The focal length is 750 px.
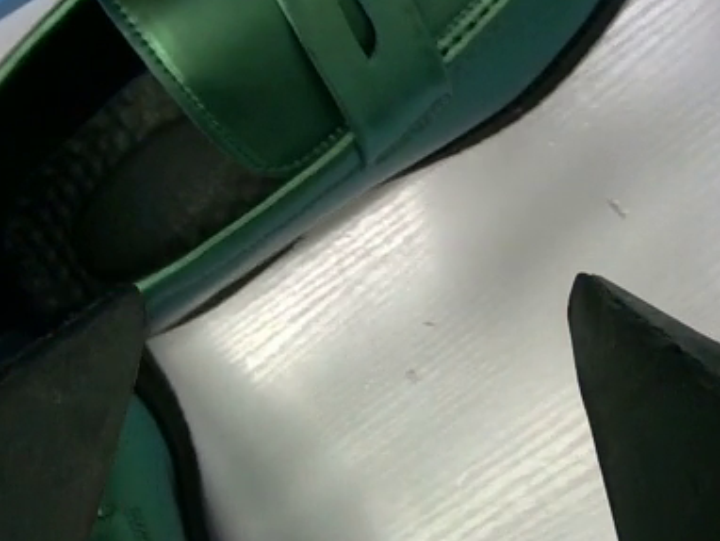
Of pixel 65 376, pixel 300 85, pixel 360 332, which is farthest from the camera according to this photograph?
pixel 360 332

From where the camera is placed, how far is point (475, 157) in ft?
0.800

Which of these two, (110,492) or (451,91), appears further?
(110,492)

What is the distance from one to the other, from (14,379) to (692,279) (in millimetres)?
198

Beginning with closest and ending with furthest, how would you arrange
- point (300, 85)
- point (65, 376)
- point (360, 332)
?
point (65, 376)
point (300, 85)
point (360, 332)

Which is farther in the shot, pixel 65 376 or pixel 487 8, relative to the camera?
pixel 487 8

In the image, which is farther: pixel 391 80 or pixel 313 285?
pixel 313 285

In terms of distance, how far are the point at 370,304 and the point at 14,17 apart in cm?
18.3

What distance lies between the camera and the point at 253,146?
180mm

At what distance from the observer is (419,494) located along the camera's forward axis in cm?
27.3

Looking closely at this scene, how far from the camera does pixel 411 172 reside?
245 mm

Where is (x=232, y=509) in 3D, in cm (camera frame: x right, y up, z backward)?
(-4.9, -9.2, -29.9)

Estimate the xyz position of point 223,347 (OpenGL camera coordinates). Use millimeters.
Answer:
(-52, -29, -288)

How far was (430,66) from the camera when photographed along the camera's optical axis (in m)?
0.184

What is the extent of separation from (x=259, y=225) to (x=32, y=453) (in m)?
0.095

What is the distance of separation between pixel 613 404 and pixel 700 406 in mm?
35

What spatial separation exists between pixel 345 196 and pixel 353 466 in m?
0.115

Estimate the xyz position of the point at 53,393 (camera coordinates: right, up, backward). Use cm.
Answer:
(-4.5, -1.8, -11.2)

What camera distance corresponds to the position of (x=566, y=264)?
0.241 metres

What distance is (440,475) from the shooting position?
269 millimetres

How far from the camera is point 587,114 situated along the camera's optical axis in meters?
0.230

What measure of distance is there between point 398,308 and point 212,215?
0.074 metres

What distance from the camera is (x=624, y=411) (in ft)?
0.395
